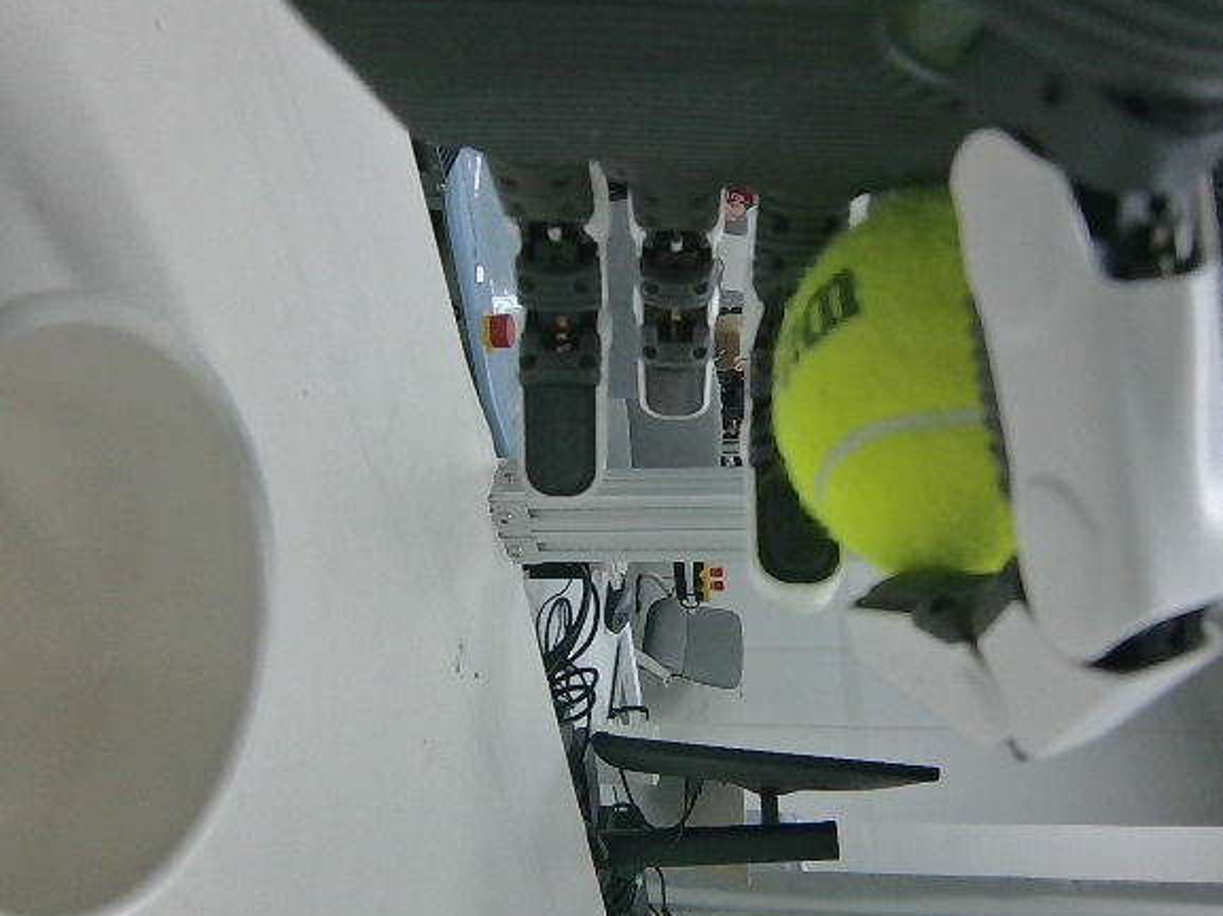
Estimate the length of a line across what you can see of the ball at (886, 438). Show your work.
Physical size ≈ 4.1 cm
Edge pixels: (850, 230), (910, 572)
Size in pixels = sqrt((910 - 850)^2 + (572 - 230)^2) = 347 px
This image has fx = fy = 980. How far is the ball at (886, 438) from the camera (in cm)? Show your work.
Distance = focal length * physical size / size in pixels = 980 * 4.1 / 347 = 11.6 cm
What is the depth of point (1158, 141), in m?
0.069
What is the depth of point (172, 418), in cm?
17.7
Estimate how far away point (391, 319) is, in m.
0.489
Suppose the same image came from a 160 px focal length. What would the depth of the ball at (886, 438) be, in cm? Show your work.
Distance = focal length * physical size / size in pixels = 160 * 4.1 / 347 = 1.9 cm
